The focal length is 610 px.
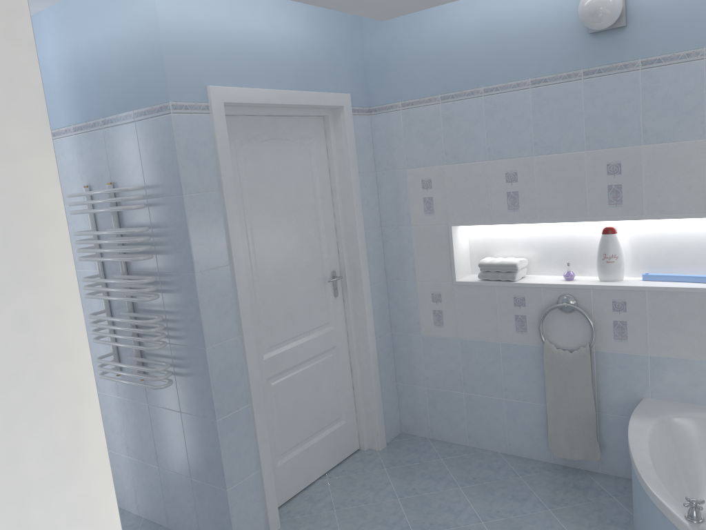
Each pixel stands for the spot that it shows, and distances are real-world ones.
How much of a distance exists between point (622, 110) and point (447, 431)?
6.75 ft

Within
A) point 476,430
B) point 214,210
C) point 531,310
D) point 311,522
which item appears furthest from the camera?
point 476,430

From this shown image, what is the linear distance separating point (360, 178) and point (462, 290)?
87 cm

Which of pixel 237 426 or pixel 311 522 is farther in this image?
pixel 311 522

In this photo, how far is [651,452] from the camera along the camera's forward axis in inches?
101

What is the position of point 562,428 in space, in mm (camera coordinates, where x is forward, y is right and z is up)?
(3192, 1092, -851)

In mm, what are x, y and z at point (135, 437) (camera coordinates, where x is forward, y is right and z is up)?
(3140, -1117, -887)

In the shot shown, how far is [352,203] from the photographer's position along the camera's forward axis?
3.49 m

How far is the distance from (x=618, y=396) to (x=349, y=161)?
1.88 meters

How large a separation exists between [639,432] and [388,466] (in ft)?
4.65

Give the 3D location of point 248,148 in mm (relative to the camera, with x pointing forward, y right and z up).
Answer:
(3005, -513, 574)

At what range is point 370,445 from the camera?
3751mm

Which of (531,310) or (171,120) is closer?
(171,120)

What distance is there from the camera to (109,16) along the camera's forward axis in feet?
8.61

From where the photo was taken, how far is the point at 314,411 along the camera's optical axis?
3424mm

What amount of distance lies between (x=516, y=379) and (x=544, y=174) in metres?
1.13

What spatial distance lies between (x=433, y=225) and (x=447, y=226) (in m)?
0.09

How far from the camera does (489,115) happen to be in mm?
3194

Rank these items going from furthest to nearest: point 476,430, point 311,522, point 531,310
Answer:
point 476,430
point 531,310
point 311,522

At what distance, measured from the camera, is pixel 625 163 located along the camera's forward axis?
112 inches

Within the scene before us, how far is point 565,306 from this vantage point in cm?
310

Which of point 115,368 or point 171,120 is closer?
point 171,120

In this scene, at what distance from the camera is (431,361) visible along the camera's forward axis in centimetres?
370
